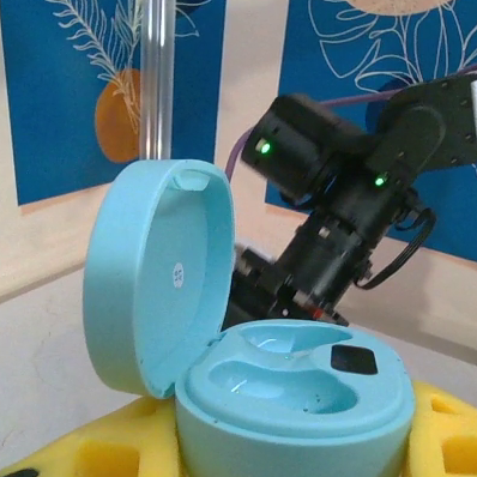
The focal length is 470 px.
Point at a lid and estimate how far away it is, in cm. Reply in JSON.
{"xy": [159, 255], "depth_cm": 8.2}
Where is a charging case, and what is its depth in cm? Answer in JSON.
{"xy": [249, 435], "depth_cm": 6.0}
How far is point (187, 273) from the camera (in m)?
0.09
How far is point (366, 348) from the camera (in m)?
0.09
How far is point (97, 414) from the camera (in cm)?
49.8
